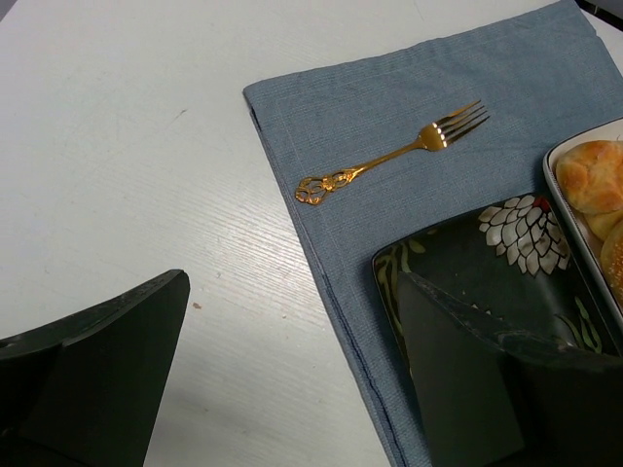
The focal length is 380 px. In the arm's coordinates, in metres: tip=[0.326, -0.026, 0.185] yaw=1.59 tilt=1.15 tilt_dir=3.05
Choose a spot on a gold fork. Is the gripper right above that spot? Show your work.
Gold fork: at (430, 137)
Spot straight below the gripper: (249, 308)
Error right in the image: about 0.168 m
Error up in the image: about 0.166 m
Image right, in the arm's axes = (cos(yaw), sin(yaw)) = (cos(1.59), sin(1.59)) = (-0.019, 1.000)
Image up, in the arm's axes = (-sin(yaw), cos(yaw)) = (-1.000, -0.019)
Move = error right * image right + error up * image up = 0.168 * (-0.019, 1.000) + 0.166 * (-1.000, -0.019) = (-0.169, 0.165) m
New position = tip + move = (0.326, -0.026) + (-0.169, 0.165) = (0.157, 0.139) m
Length of the move = sqrt((-0.169)^2 + 0.165^2) = 0.236 m
Lined up (within 0.02 m)? 0.236 >= 0.02, so no
